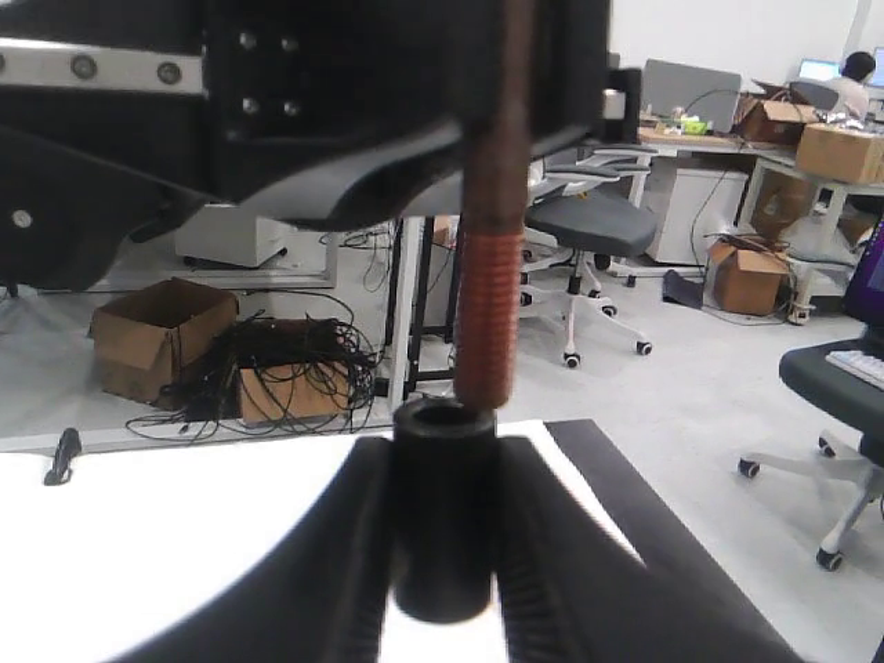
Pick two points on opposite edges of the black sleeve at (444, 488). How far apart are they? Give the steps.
Physical span ~ 3.5 cm
Edges: (444, 398), (444, 623)
Apparent span = 623 - 398 = 225 px
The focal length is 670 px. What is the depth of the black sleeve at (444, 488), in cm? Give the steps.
Depth = focal length * physical span / apparent span = 670 * 3.5 / 225 = 10.4 cm
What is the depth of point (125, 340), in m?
2.016
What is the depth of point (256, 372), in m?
1.952
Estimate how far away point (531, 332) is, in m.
2.881
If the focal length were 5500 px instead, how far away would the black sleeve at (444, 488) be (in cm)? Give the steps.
Depth = focal length * physical span / apparent span = 5500 * 3.5 / 225 = 85.6 cm
